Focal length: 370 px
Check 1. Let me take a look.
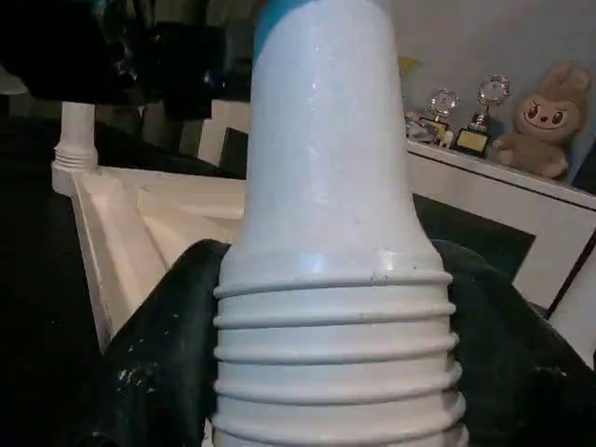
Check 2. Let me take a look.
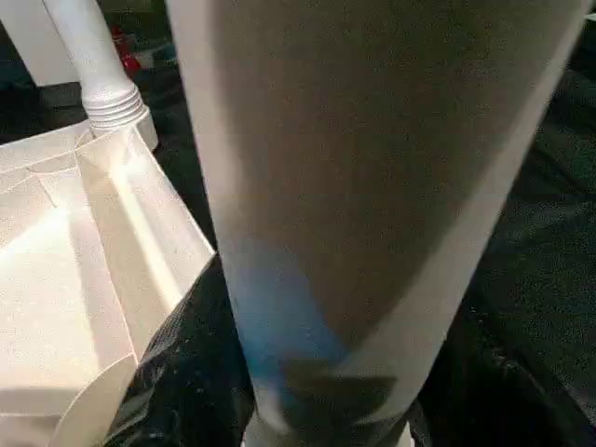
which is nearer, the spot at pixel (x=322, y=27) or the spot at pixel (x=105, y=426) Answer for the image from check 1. That's the spot at pixel (x=105, y=426).
